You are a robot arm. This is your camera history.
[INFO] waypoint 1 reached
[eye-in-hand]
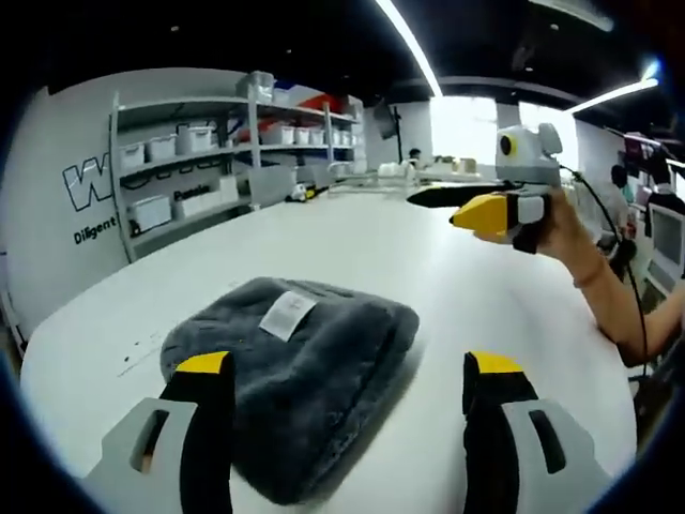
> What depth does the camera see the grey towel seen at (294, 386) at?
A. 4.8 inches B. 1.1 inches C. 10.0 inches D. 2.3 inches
A. 4.8 inches
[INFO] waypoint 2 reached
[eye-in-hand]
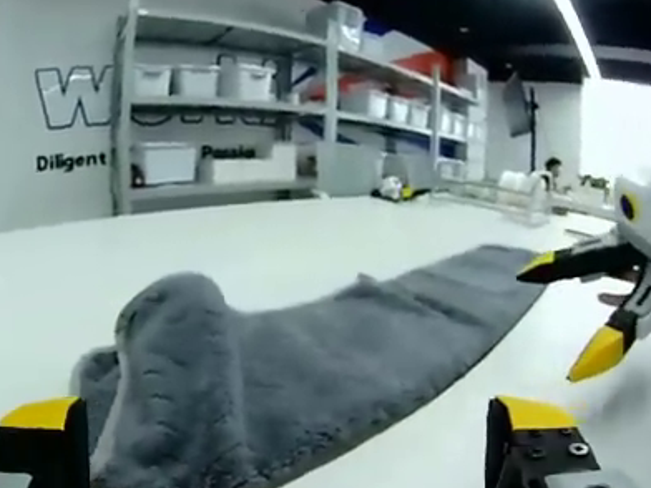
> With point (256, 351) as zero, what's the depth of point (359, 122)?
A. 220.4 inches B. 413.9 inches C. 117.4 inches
C. 117.4 inches
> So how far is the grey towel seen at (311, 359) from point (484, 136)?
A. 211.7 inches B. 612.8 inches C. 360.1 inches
A. 211.7 inches
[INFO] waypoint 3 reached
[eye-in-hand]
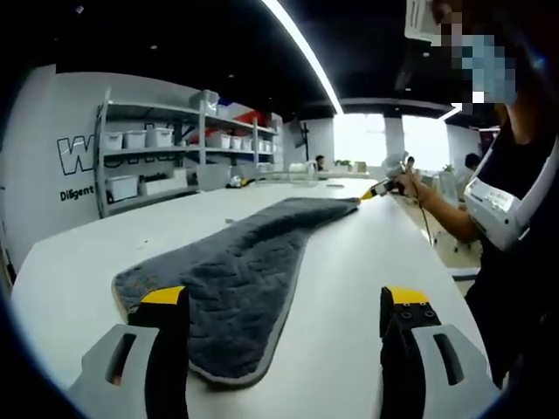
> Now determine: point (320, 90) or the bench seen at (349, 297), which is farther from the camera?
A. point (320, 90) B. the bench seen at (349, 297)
A. point (320, 90)
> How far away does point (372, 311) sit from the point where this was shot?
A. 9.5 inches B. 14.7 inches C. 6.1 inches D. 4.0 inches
C. 6.1 inches
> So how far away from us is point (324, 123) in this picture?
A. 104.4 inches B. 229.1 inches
B. 229.1 inches
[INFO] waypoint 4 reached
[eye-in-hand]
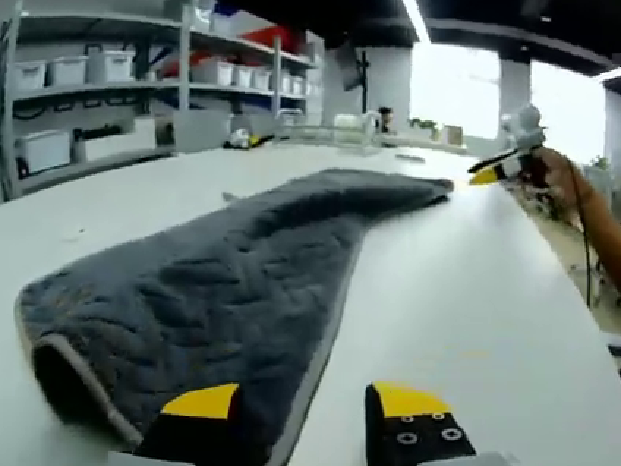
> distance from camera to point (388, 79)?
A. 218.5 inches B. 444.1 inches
A. 218.5 inches
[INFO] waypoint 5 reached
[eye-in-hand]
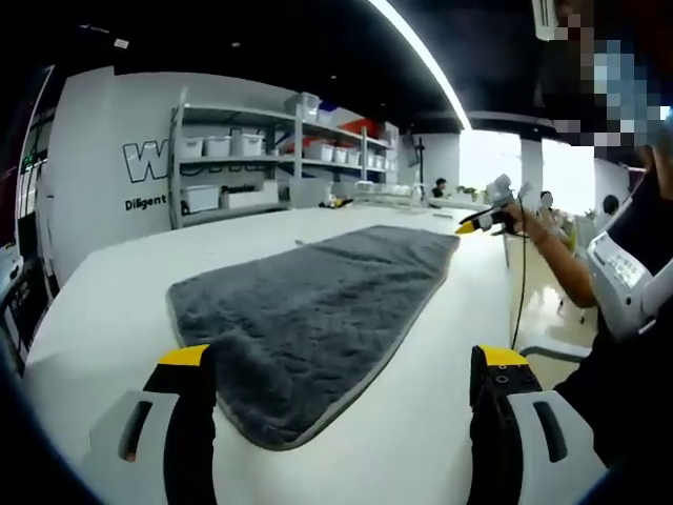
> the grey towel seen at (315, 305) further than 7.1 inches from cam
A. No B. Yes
B. Yes
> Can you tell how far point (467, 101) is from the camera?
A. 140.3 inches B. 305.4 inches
A. 140.3 inches
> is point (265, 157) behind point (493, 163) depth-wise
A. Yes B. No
B. No
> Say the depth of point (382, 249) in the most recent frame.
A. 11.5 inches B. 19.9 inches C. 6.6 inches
B. 19.9 inches
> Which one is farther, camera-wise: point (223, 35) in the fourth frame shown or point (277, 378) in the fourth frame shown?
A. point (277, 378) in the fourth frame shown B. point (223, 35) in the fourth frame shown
B. point (223, 35) in the fourth frame shown
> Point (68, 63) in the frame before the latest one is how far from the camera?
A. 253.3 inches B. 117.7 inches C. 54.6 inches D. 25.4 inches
C. 54.6 inches
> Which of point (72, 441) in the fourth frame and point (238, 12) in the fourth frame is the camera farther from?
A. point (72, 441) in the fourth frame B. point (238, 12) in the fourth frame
B. point (238, 12) in the fourth frame
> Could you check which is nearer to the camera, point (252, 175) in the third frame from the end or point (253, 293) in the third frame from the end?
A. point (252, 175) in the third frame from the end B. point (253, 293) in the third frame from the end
B. point (253, 293) in the third frame from the end
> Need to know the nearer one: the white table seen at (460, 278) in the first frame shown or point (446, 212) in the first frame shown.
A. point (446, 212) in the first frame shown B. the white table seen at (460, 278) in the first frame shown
B. the white table seen at (460, 278) in the first frame shown
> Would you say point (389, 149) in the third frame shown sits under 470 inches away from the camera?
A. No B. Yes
B. Yes
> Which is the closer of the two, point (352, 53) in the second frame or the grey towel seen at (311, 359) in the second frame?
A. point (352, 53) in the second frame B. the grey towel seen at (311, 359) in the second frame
B. the grey towel seen at (311, 359) in the second frame
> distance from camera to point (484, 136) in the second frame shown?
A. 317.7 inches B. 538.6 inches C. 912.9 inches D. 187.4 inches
D. 187.4 inches
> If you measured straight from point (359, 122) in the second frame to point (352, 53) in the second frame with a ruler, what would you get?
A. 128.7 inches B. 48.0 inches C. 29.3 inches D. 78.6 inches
C. 29.3 inches
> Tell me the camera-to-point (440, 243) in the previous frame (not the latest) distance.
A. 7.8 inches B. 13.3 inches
B. 13.3 inches
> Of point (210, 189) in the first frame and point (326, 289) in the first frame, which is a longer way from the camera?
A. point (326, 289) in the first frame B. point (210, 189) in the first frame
B. point (210, 189) in the first frame
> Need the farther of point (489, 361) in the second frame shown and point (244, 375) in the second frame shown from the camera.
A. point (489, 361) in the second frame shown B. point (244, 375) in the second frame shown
A. point (489, 361) in the second frame shown
